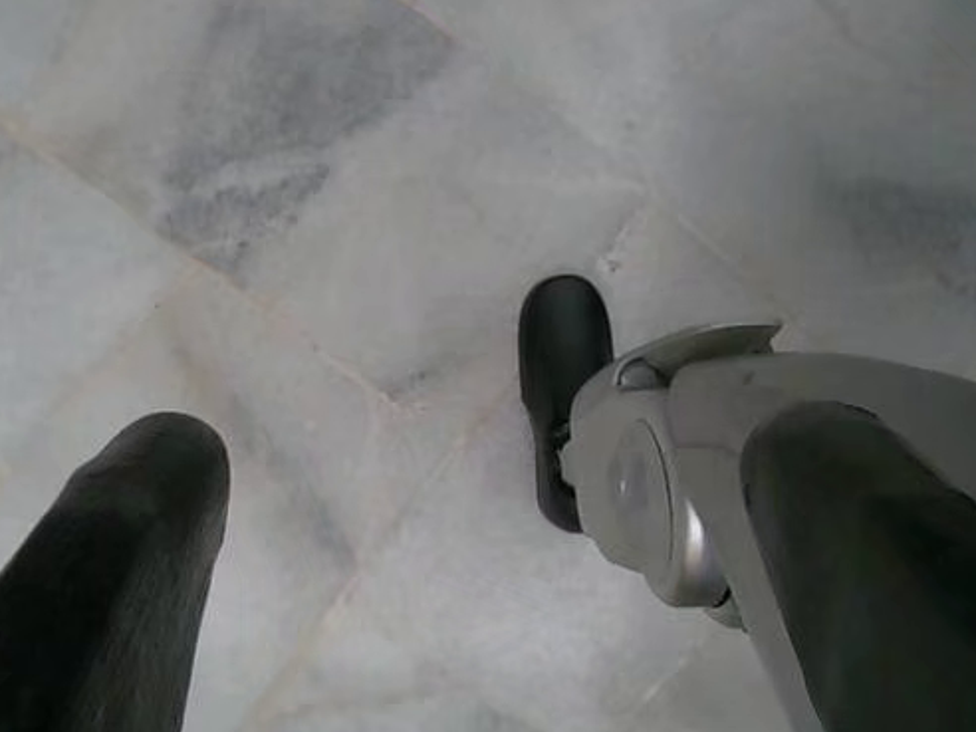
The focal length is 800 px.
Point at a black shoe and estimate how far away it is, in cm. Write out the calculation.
Pixel: (564, 332)
Edges: (566, 276), (566, 528)
Apparent span = 528 - 276 = 252 px
Physical span ≈ 18.3 cm
Depth = focal length · physical span / apparent span = 800 · 18.3 / 252 = 58.1 cm
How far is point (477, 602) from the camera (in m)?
0.62
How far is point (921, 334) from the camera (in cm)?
59.9
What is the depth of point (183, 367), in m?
0.60
